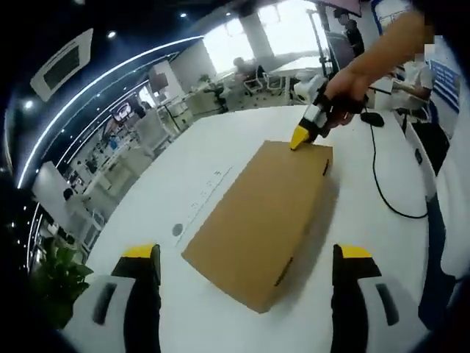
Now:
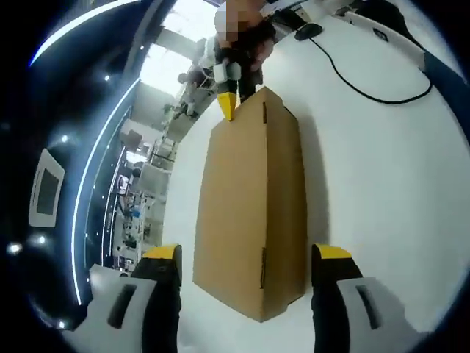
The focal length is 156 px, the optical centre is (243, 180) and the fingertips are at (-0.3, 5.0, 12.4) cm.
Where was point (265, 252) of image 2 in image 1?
[291, 261]
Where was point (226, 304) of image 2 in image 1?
[221, 289]
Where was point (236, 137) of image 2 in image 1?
[291, 166]
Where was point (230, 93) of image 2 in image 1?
[307, 131]
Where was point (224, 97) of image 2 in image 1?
[302, 131]
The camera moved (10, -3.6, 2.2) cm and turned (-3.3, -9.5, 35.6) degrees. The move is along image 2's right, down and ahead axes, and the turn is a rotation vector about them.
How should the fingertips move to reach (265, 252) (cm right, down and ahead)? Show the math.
Match in image 1: (291, 261)
Lens distortion: too large to triangulate
Depth by eye ~ 12.7 cm
Right of the camera ~ 1.9 cm
Down from the camera ~ 6.4 cm
From the fingertips = (right, down, depth) - fingertips = (1.9, 6.4, 12.7) - (-0.3, 5.0, 12.4) = (2.2, 1.4, 0.3) cm
Between the fingers? maybe
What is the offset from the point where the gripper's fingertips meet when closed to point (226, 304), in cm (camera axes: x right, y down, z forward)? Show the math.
Match in image 1: (221, 289)
Lens distortion: too large to triangulate
Depth by eye ~ 13.8 cm
Right of the camera ~ -2.0 cm
Down from the camera ~ 14.5 cm
From the fingertips = (right, down, depth) - fingertips = (-2.0, 14.5, 13.8) - (-0.3, 5.0, 12.4) = (-1.7, 9.5, 1.4) cm
Between the fingers? no
